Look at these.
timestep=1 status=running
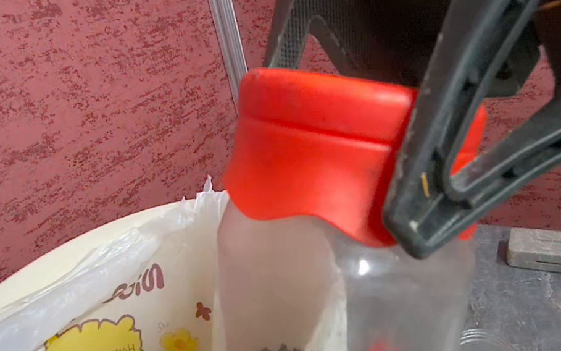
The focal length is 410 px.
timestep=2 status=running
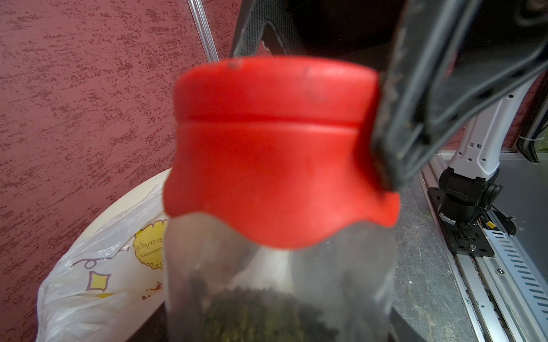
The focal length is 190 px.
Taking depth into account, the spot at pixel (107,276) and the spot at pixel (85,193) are 321 millimetres apart.
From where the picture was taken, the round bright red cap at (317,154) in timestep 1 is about 86 millimetres away.
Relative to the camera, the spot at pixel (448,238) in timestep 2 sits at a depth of 437 millimetres.
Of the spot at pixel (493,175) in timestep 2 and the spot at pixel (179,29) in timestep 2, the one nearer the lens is the spot at pixel (493,175) in timestep 2.
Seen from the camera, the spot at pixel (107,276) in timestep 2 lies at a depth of 213 millimetres.
